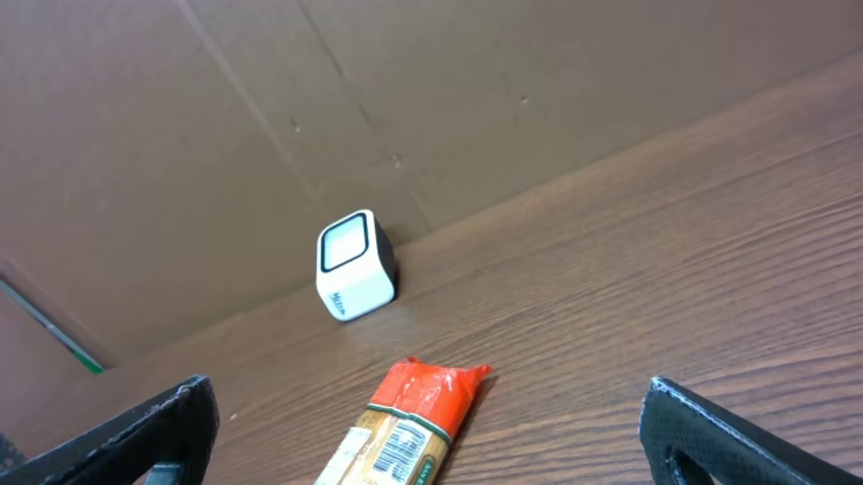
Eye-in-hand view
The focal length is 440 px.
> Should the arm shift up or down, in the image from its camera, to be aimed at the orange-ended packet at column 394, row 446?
Down.
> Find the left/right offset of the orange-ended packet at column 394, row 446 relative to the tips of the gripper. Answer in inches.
Left by 0.9 in.
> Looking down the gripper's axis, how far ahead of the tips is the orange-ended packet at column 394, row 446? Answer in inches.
5.5 in.
